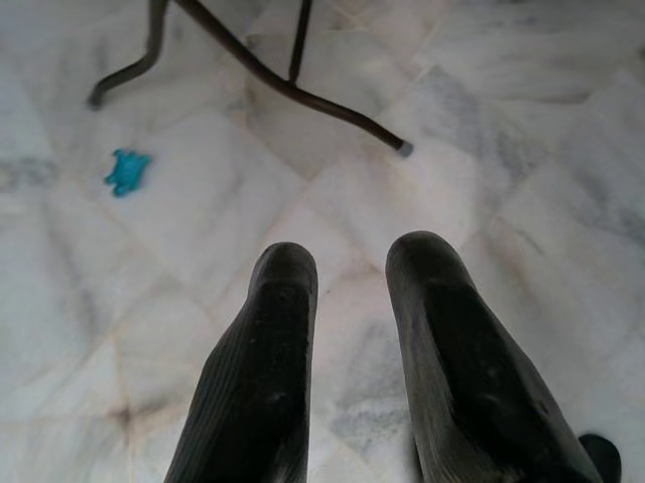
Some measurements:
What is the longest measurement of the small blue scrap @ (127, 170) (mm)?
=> 98
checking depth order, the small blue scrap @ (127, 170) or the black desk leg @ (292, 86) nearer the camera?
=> black desk leg
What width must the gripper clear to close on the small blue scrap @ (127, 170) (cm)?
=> 5.8
